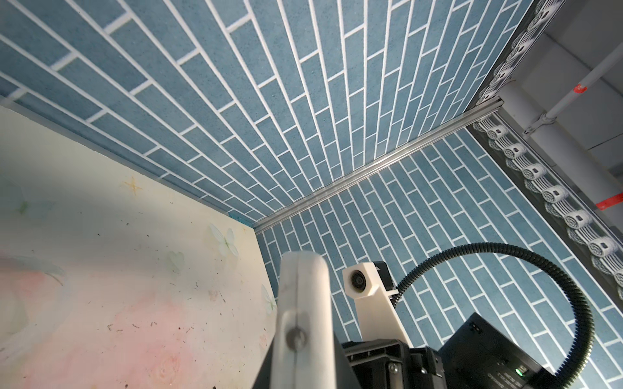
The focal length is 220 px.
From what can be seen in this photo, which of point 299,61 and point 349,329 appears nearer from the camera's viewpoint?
point 299,61

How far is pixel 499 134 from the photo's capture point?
72.6cm

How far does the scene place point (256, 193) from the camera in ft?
2.23

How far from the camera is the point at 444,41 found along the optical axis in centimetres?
44.9

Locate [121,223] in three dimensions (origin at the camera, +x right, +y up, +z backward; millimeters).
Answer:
(-268, -14, -322)

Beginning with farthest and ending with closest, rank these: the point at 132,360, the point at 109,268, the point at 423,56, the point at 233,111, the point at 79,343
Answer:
1. the point at 423,56
2. the point at 233,111
3. the point at 109,268
4. the point at 132,360
5. the point at 79,343

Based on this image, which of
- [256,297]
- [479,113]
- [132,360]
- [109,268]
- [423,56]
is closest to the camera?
[132,360]

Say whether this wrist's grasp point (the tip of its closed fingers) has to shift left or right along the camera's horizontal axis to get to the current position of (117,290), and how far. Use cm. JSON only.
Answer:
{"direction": "left", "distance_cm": 23.6}

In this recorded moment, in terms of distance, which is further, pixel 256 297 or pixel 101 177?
pixel 256 297

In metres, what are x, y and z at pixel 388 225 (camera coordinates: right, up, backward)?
(0.291, -0.044, -0.743)

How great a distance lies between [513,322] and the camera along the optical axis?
23.21 inches

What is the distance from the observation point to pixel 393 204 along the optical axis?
758mm

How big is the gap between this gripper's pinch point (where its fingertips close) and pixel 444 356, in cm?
20.7

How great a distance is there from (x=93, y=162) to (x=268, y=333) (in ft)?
1.65

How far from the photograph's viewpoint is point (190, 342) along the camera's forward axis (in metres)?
0.35

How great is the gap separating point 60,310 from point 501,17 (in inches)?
32.89

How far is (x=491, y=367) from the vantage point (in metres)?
0.19

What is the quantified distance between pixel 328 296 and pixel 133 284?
1.123 ft

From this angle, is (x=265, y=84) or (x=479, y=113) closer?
(x=265, y=84)

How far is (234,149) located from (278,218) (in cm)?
39.3

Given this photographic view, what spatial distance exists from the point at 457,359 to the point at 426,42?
20.11 inches

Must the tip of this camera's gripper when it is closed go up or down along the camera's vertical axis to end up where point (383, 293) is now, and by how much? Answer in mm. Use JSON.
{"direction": "down", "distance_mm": 26}

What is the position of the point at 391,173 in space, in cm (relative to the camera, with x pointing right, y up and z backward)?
(32.0, 12.9, -78.7)

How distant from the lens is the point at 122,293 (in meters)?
0.28

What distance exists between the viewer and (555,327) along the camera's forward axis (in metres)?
0.57

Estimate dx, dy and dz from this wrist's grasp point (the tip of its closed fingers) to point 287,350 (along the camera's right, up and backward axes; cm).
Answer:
(-0.3, 1.8, 3.8)

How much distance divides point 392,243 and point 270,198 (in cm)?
43.1
